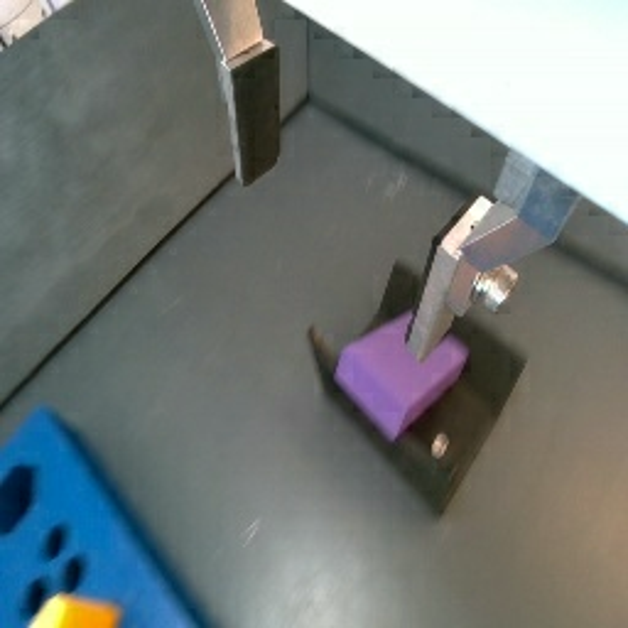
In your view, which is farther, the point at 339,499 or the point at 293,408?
the point at 293,408

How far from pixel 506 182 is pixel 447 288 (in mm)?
26

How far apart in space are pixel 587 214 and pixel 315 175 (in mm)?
277

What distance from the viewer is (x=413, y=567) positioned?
270mm

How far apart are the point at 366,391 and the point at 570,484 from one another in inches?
6.32

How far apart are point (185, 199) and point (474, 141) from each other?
330mm

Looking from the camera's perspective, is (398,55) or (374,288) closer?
(398,55)

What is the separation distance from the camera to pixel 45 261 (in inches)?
16.15

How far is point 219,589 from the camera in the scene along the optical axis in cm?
28.7

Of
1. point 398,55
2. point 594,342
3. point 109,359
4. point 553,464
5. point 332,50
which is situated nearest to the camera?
point 398,55

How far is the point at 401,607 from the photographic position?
0.261m

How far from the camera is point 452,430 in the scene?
0.298 meters

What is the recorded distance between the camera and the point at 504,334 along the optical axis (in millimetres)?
331

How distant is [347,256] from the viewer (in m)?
0.402

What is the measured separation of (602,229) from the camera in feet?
1.088

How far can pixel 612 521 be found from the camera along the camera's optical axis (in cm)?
25.9

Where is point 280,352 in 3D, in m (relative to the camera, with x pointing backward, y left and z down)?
(-0.368, 0.024, 0.025)

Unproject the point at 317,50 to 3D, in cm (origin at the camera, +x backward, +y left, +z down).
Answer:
(-51.1, -1.5, -26.7)

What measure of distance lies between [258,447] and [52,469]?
162 millimetres

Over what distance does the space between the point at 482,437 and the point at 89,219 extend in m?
0.427

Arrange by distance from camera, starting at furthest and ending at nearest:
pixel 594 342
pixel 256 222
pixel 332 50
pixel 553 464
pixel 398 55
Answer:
pixel 332 50
pixel 256 222
pixel 594 342
pixel 553 464
pixel 398 55

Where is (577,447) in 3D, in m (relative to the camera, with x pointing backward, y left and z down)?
(-0.282, -0.201, 0.073)

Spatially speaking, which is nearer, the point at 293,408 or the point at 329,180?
the point at 293,408
